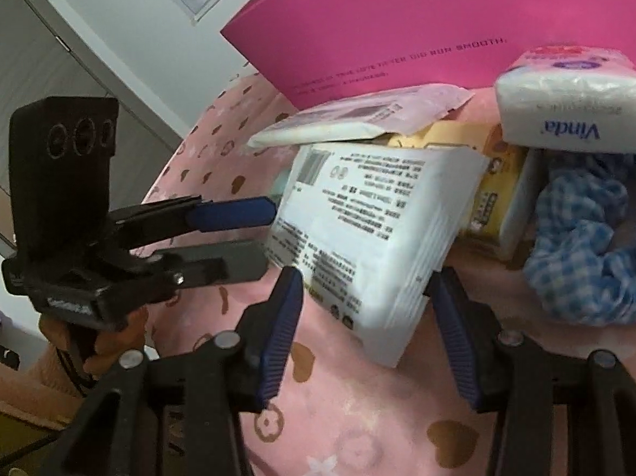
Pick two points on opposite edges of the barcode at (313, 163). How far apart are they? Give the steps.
True span ~ 2.0 cm
Opposite edges: (303, 183), (321, 150)
Span in the image = sqrt((321 - 303)**2 + (183 - 150)**2) = 38 px
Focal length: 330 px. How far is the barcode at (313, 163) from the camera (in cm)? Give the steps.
Depth = focal length * true span / span in the image = 330 * 2.0 / 38 = 17.4 cm
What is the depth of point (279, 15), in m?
0.188
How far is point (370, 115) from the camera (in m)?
0.157
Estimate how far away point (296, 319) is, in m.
0.103
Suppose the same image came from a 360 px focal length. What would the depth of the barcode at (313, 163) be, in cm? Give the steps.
Depth = focal length * true span / span in the image = 360 * 2.0 / 38 = 18.9 cm
